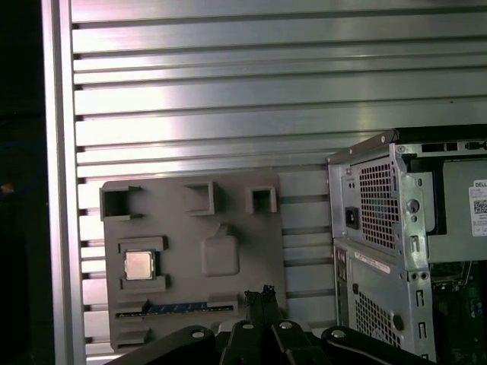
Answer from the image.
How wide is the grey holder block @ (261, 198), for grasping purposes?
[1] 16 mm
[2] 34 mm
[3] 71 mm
2
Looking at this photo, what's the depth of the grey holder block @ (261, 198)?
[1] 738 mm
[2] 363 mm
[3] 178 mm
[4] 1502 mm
2
